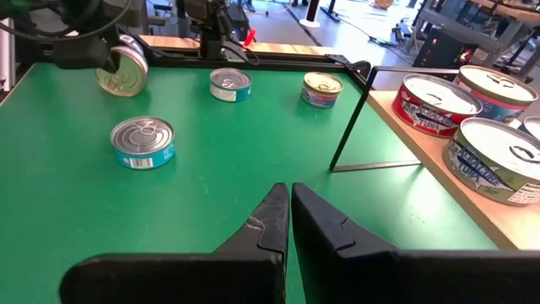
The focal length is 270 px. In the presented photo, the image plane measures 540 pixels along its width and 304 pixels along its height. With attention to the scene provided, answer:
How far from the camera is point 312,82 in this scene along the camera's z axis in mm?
583

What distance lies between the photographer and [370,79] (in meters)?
0.341

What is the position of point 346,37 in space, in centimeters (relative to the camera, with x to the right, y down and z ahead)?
(104.6, -151.9, 370.4)

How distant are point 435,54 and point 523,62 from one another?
1.065 metres

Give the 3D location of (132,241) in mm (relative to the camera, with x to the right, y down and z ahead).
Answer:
(-152, 102, 305)

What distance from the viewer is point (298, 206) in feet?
0.293

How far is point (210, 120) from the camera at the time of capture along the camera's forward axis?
19.60 inches

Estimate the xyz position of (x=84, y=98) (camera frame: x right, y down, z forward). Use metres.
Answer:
(-0.329, -0.093, 0.488)

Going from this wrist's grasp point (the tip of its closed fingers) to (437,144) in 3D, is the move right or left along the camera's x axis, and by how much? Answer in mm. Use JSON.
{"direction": "right", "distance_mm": 164}

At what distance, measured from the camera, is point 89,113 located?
1.502 ft

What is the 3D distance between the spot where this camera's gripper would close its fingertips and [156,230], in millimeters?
266

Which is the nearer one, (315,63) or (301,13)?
(315,63)

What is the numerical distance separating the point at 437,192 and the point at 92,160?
0.531 meters

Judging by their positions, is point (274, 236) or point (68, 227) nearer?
point (274, 236)

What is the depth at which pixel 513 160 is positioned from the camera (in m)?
0.226

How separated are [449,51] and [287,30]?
1.852 meters

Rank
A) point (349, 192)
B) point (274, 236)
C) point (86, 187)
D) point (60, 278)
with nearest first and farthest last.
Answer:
point (274, 236), point (60, 278), point (86, 187), point (349, 192)

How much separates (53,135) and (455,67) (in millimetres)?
3392

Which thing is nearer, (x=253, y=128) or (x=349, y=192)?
(x=349, y=192)

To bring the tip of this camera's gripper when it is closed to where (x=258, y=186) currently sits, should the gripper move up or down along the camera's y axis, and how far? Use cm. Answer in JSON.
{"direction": "down", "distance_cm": 3.3}

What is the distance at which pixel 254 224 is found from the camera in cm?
7.1

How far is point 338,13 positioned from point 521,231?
15.927ft

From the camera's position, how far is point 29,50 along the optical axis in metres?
0.528

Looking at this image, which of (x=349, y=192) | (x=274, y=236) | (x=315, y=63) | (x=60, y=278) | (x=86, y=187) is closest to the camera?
(x=274, y=236)

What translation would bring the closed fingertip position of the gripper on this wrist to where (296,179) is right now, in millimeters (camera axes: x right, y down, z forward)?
(32, 26, 312)

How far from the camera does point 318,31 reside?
3716 mm

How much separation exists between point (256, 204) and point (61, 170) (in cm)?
26.4
